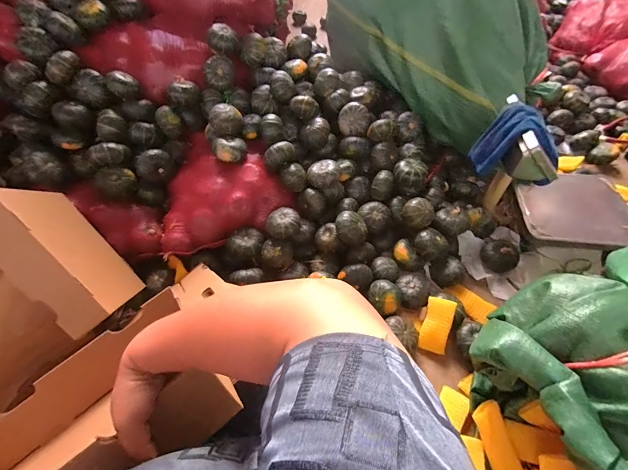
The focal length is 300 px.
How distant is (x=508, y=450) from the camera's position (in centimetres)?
61.2

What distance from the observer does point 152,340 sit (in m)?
0.29

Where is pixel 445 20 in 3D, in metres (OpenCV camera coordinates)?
(0.403, -0.657, 0.932)

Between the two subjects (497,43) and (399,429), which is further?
(497,43)

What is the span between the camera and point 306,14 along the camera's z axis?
211.5 cm

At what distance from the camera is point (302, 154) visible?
3.437 feet

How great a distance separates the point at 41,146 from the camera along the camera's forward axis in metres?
0.87

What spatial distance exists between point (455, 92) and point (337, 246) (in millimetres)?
628

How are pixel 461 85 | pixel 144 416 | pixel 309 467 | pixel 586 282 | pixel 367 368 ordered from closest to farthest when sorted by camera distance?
1. pixel 309 467
2. pixel 367 368
3. pixel 144 416
4. pixel 586 282
5. pixel 461 85

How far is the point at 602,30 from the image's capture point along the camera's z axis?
5.245 feet

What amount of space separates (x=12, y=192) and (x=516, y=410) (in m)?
1.19

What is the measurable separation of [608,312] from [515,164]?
1.248ft

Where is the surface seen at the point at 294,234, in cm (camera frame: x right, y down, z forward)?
(-5.7, -0.2, 90.6)

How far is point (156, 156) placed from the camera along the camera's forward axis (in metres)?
0.92

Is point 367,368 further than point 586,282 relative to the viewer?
No

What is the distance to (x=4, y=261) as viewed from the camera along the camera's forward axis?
0.82m

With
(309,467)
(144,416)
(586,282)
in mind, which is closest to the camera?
(309,467)

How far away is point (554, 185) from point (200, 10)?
1432mm

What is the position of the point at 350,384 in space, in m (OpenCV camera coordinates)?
(0.019, 0.078, 0.159)

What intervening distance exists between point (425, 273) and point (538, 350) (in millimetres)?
381

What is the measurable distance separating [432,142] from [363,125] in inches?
10.01

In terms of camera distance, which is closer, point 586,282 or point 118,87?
point 586,282

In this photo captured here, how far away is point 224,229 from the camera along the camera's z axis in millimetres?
917
